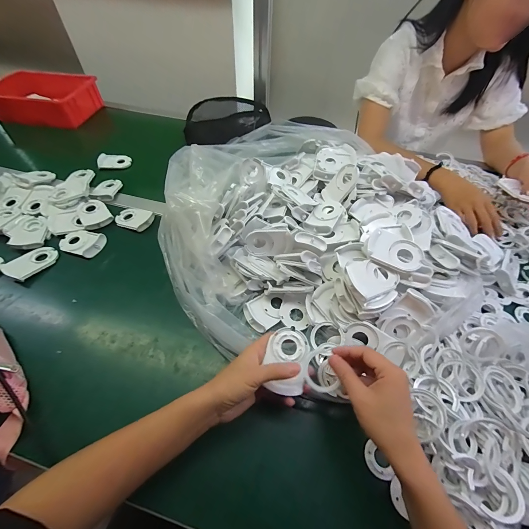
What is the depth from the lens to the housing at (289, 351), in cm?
34.7
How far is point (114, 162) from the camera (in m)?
0.713
